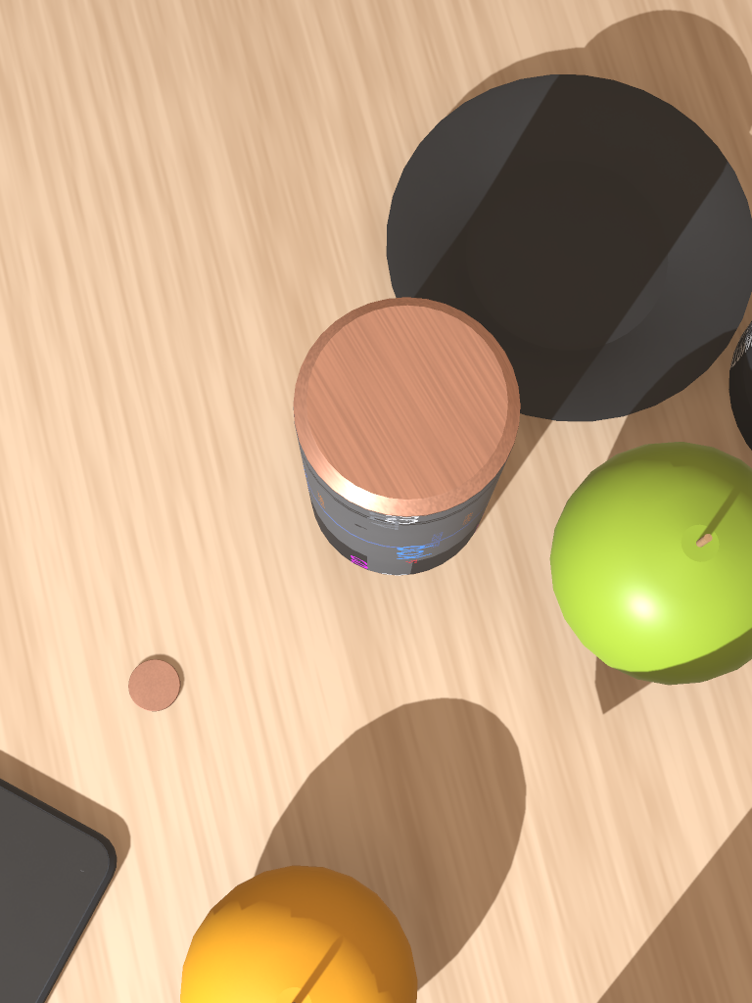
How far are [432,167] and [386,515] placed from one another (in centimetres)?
19.0

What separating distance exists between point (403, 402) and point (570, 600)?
0.105 meters

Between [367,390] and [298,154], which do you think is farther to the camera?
[298,154]

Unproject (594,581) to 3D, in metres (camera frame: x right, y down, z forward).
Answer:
(0.071, 0.026, 0.426)

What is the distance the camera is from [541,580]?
0.490 m

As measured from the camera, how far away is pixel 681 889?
1.534 feet

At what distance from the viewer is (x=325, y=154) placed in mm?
525

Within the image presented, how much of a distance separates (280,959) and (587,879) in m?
0.127

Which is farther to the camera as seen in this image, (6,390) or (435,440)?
(6,390)

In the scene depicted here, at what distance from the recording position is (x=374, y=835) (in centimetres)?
47.1

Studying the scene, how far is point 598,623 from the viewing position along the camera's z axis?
0.430 m

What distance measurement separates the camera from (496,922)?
46.5 centimetres

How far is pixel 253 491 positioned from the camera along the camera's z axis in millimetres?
496

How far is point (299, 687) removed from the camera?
0.482 m

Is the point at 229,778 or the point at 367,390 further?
the point at 229,778

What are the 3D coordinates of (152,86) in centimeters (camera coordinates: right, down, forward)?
(-9.0, -16.8, 53.0)

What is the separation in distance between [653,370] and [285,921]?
0.787ft

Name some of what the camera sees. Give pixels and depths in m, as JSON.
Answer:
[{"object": "plate", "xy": [578, 240], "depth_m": 0.513}]
